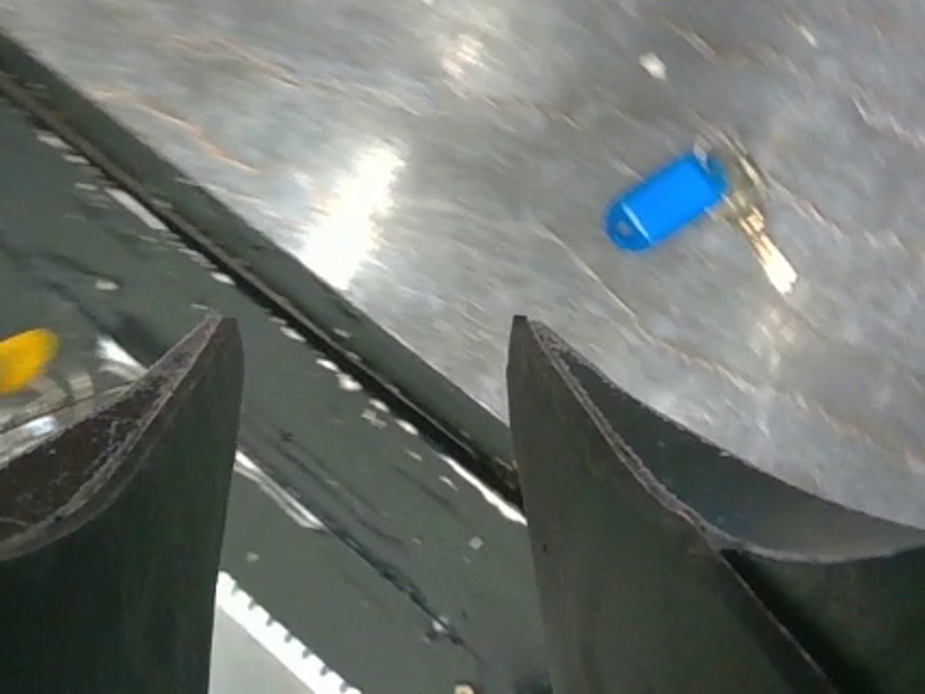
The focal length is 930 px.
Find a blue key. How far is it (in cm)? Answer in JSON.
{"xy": [677, 193], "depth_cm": 35.1}
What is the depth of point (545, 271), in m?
0.373
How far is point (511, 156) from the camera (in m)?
0.376
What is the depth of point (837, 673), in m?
0.049
